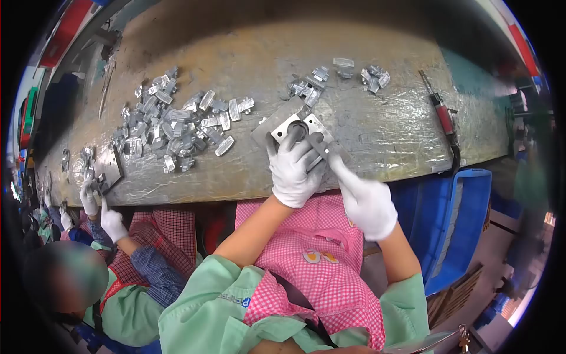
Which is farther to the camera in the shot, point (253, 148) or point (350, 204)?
point (253, 148)

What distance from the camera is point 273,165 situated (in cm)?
32.3

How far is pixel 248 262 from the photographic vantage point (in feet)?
1.07

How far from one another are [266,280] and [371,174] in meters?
0.30

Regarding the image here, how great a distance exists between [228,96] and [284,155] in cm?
19.3

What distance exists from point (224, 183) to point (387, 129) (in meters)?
0.38

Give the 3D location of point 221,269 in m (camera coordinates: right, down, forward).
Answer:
(-0.106, 0.166, 0.261)

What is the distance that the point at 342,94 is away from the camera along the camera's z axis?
1.142ft

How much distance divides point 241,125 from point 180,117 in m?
0.14

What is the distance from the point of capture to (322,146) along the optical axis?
0.966ft

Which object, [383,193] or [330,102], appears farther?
[330,102]

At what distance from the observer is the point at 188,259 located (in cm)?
53.0

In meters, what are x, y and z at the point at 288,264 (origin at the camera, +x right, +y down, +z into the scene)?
(0.006, 0.157, 0.281)

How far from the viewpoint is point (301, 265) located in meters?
0.27

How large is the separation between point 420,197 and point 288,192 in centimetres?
59.7

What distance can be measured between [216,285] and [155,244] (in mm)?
453

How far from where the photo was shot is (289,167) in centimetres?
28.8

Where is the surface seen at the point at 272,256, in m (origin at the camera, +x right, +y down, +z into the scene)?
(-0.024, 0.172, 0.341)

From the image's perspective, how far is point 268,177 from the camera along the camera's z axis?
37.1 cm

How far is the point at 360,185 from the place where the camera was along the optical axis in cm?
24.8

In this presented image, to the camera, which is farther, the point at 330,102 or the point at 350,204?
the point at 330,102
